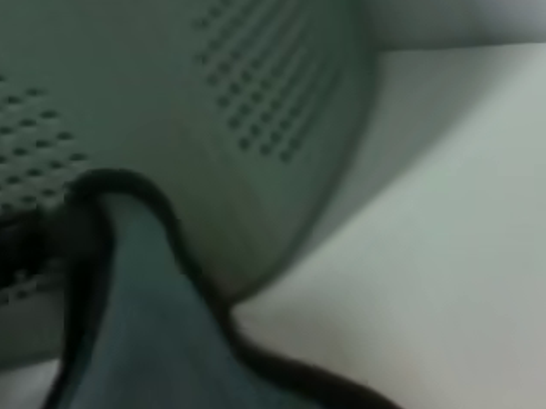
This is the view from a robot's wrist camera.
[request] camera to the box at (x=104, y=31) distance pls
[reply] About 15.9 inches.
[request] is the point at (x=448, y=333) further away than 30 inches from cam
[reply] Nope.
[request] Give me the range from the camera to the point at (x=380, y=220).
[reply] About 19.0 inches.
[request] Estimate depth: the point at (x=185, y=216).
[reply] About 17.5 inches.
[request] how far away is the point at (x=106, y=42) from the camera in this shot
[reply] About 16.0 inches.
[request] Which one is more in the foreground, the point at (x=37, y=45) or the point at (x=495, y=113)?
[reply] The point at (x=37, y=45).
[request] How far apart are the box at (x=104, y=31) and the point at (x=185, y=216) in real space, point to point?
[reply] About 3.4 inches.
